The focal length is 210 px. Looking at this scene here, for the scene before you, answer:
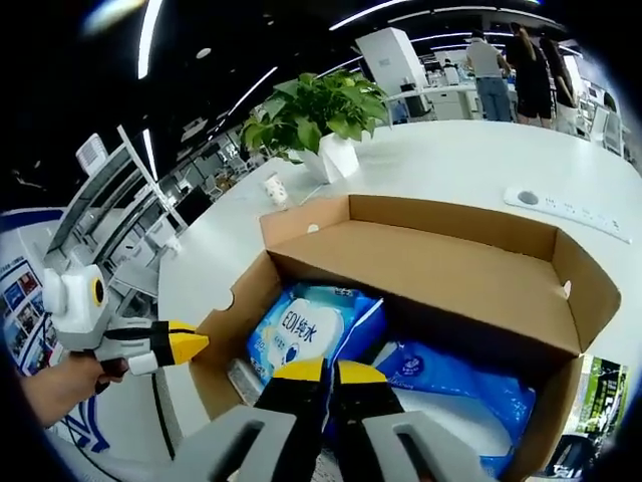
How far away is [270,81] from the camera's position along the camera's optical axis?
13.133 feet

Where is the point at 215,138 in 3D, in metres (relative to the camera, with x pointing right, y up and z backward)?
(-3.189, 3.418, -4.662)

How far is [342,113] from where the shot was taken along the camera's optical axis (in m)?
0.390

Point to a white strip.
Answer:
(572, 206)

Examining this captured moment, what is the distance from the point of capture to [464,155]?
37.9cm

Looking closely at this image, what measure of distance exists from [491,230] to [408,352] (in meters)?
0.164

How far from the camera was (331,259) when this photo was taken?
183 millimetres

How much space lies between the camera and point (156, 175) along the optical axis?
402.7 centimetres

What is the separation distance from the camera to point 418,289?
0.123 m

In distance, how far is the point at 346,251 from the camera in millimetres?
198

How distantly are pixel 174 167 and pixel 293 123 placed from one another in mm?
6120

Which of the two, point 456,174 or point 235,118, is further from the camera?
point 235,118

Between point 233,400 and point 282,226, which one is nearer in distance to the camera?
point 233,400

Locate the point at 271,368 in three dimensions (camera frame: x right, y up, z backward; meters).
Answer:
(-0.054, -0.104, -0.179)

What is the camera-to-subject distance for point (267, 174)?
1.064 meters

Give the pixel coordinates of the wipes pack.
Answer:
[306,326]

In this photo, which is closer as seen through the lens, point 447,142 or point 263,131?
point 263,131

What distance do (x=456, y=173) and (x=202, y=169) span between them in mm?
6331

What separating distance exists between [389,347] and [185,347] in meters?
0.187
